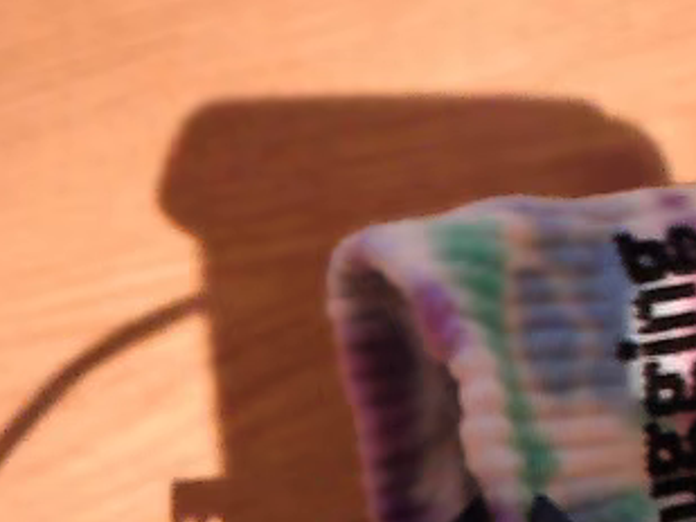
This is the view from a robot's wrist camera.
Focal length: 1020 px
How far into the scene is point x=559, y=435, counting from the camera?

Relative to the camera, point x=559, y=435 sits at a depth of 14.0 centimeters.

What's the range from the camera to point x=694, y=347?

The range from the camera to point x=694, y=347 is 15.3 centimeters.

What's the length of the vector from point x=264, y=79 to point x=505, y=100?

The 3D distance between point x=264, y=79 and point x=505, y=100 comes to 4.7 centimeters.

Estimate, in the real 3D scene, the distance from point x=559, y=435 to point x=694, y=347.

A string stretched from point x=559, y=435 to point x=694, y=347 would measure 2.9 centimeters.

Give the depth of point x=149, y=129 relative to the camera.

The distance from the camera to point x=149, y=129 is 20.2 centimeters.

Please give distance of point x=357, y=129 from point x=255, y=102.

A straight line from point x=357, y=129 to point x=255, y=102 would be 2.0 centimeters long.

